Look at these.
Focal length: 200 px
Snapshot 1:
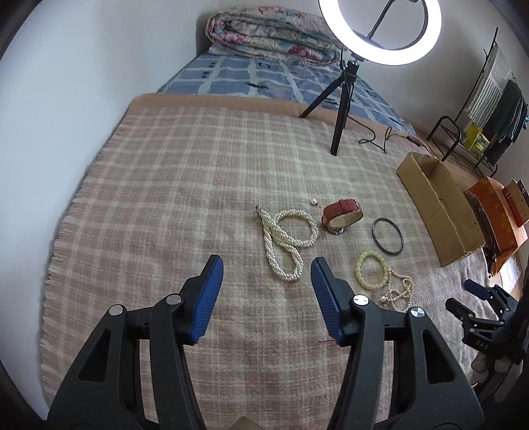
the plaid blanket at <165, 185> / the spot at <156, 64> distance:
49cm
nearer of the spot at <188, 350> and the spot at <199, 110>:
The spot at <188, 350>
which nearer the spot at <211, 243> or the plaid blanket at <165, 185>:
The spot at <211, 243>
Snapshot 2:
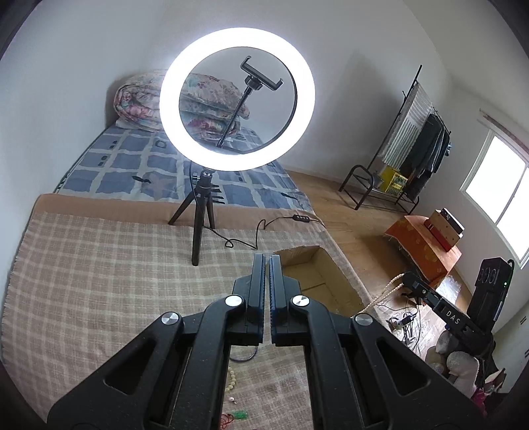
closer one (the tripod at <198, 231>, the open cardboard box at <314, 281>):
The tripod
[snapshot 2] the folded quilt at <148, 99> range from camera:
78cm
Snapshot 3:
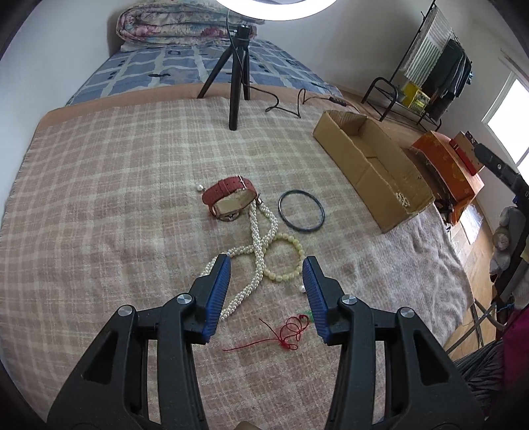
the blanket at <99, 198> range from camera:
21cm
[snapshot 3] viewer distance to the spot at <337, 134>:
34cm
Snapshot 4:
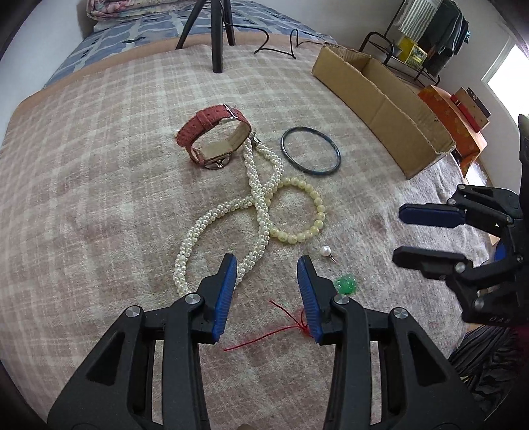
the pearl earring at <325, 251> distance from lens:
16cm
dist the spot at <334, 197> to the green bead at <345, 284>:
8cm
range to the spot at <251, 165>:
19cm
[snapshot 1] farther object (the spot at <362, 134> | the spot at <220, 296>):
The spot at <362, 134>
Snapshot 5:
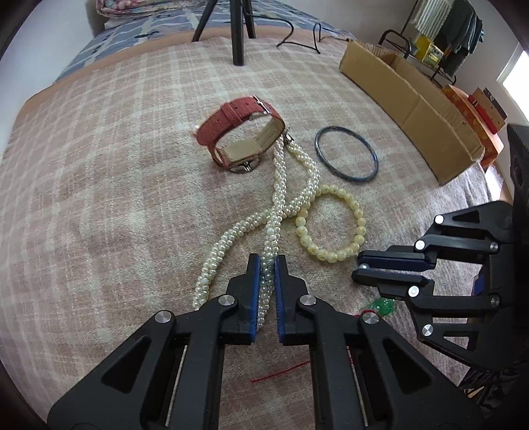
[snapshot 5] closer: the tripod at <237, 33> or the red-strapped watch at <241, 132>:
The red-strapped watch
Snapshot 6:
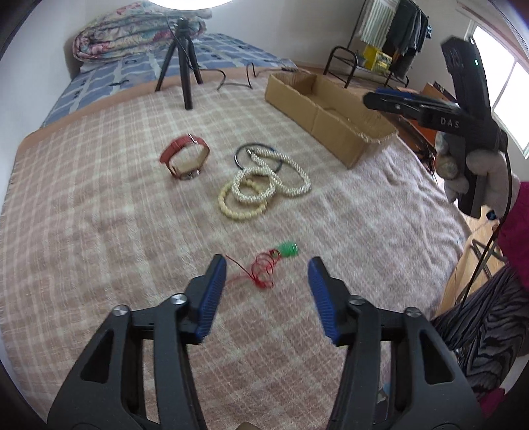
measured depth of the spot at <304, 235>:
24cm
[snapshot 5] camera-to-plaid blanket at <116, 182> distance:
13cm
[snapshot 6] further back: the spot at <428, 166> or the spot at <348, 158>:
The spot at <428, 166>
